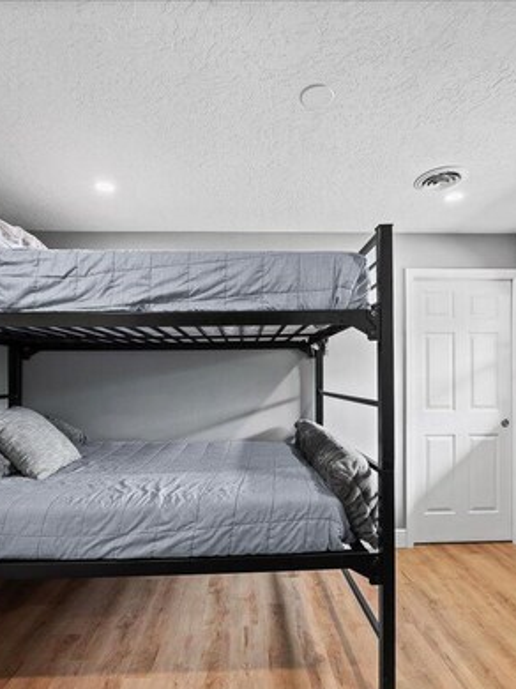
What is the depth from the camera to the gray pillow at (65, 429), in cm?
268.6
